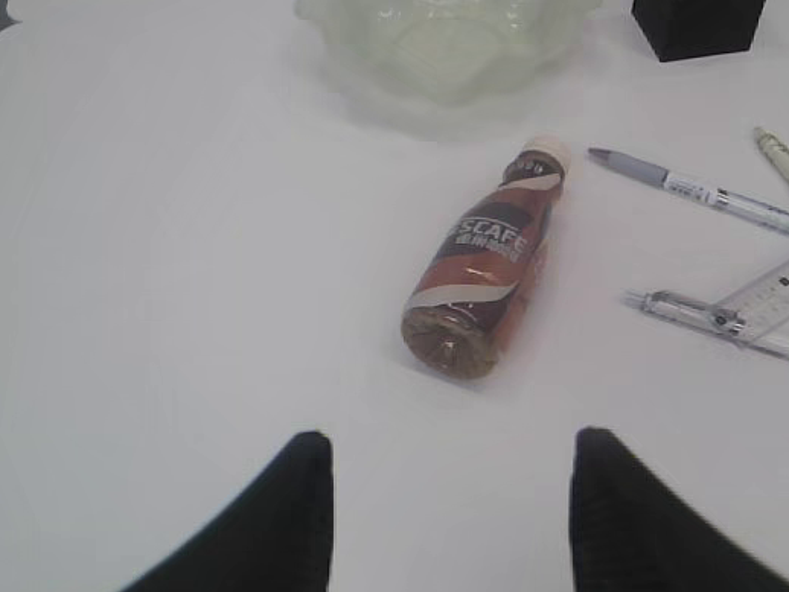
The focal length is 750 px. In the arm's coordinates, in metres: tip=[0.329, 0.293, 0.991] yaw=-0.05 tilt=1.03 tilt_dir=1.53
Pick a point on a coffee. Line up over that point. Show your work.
Coffee: at (483, 267)
Going straight down, the gripper lands: below the picture
Error right in the picture ≈ 0.017 m
Error up in the picture ≈ 0.195 m
Picture right, in the arm's axes = (cos(yaw), sin(yaw)) = (cos(-0.05), sin(-0.05)) = (0.999, -0.050)
Picture up, in the arm's axes = (-sin(yaw), cos(yaw)) = (0.050, 0.999)
Move = error right × picture right + error up × picture up = 0.017 × (0.999, -0.050) + 0.195 × (0.050, 0.999) = (0.027, 0.194) m
Target = tip + move = (0.329, 0.293) + (0.027, 0.194) = (0.356, 0.487) m
Length of the move = √(0.027² + 0.194²) = 0.196 m
Lined up before moving (within 0.02 m)? 0.196 ≥ 0.02, so no
